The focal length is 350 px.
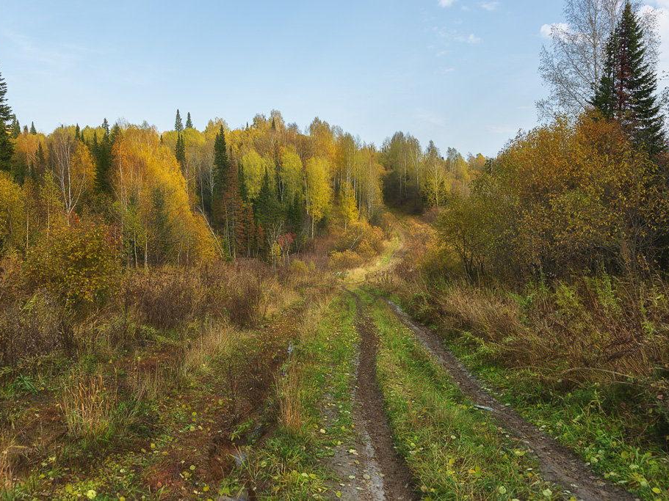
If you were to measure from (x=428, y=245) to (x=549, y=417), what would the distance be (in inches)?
1203

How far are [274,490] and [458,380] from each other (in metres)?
5.38

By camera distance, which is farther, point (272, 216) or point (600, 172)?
point (272, 216)

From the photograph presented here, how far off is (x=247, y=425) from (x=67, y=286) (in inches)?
231

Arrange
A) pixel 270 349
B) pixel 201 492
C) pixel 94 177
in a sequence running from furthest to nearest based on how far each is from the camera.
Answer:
pixel 94 177
pixel 270 349
pixel 201 492

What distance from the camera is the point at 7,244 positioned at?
21.9 meters

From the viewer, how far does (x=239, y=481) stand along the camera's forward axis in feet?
14.3

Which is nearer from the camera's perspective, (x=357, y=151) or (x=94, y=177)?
(x=94, y=177)

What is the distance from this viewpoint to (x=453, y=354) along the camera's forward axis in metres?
10.1

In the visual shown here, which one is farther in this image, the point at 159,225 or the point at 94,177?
the point at 94,177

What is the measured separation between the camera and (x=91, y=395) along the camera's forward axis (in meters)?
4.82

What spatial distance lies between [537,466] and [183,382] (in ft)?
19.6

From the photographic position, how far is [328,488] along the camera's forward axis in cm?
420

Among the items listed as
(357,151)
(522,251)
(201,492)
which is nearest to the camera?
(201,492)

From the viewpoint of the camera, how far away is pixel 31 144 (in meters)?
65.0

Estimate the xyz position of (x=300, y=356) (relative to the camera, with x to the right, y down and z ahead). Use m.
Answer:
(-0.88, 2.73, 8.99)

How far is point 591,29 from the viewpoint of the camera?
21495mm

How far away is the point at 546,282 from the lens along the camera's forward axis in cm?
1302

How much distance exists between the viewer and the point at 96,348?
7268mm

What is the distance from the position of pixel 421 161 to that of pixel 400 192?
7.19m

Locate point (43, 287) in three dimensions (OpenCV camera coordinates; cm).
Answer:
(-646, 83, 753)

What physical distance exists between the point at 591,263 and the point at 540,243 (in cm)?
163

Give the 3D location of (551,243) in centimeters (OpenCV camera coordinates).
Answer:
(756, -24, 1260)
